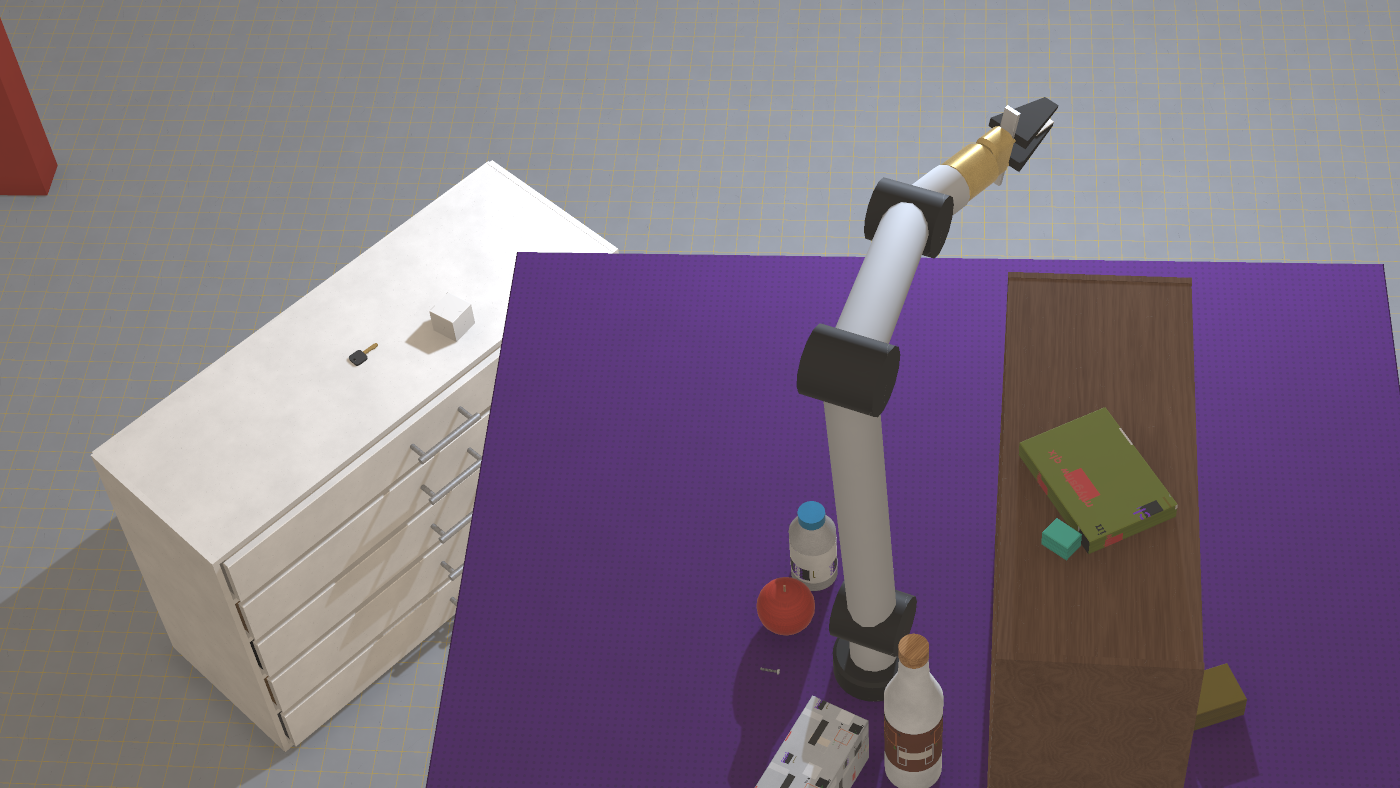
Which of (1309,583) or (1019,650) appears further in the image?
(1309,583)

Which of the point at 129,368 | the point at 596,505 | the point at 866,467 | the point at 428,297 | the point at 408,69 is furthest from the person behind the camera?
the point at 408,69

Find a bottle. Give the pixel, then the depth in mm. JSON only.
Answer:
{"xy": [913, 718], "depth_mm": 2408}

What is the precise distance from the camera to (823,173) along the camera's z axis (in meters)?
4.249

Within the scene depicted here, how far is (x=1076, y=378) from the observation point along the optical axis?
226.4 centimetres

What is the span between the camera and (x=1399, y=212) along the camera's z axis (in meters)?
4.101

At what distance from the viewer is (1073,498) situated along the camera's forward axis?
2152 millimetres

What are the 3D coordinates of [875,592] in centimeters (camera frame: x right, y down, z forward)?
(17.8, 20.2, 244.3)

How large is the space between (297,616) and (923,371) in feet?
3.399

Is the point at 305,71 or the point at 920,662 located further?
the point at 305,71

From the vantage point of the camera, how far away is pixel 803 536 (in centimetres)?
262.1

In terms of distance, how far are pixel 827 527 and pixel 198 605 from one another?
116.2cm

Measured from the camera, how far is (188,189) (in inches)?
170.41

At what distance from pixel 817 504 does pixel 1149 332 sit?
0.478 m

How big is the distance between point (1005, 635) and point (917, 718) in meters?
0.342

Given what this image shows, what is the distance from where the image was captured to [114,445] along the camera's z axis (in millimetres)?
3337

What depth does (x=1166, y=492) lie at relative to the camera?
7.052 feet

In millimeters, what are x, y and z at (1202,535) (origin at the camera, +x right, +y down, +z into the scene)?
(563, 159, 2697)

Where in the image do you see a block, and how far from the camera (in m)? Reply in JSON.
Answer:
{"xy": [1219, 697], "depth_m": 2.528}
